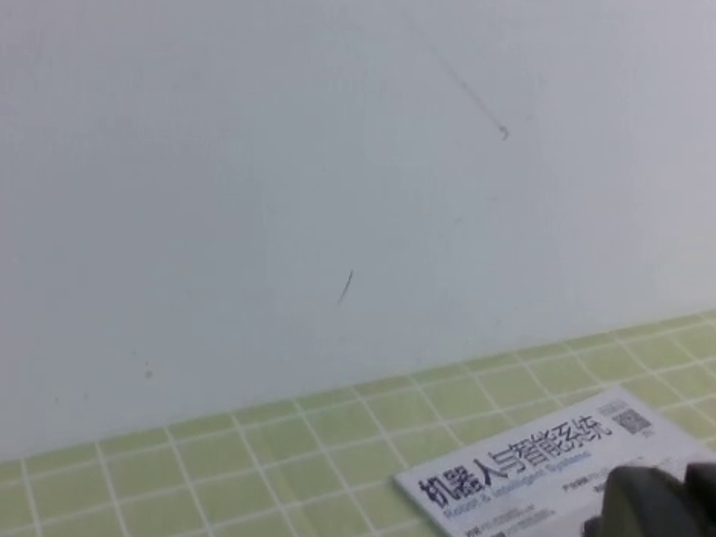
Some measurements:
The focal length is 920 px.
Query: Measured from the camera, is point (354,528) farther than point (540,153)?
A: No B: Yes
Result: A: No
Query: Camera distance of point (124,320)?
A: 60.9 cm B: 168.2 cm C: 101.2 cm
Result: A: 60.9 cm
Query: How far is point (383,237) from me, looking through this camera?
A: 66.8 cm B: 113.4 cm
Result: A: 66.8 cm
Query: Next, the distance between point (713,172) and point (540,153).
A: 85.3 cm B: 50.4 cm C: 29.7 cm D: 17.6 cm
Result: D: 17.6 cm
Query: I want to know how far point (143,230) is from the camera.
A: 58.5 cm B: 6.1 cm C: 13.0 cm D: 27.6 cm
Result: A: 58.5 cm
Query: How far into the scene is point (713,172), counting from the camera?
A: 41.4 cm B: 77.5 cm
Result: B: 77.5 cm
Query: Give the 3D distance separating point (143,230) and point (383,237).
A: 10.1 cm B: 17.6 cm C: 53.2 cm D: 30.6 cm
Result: B: 17.6 cm
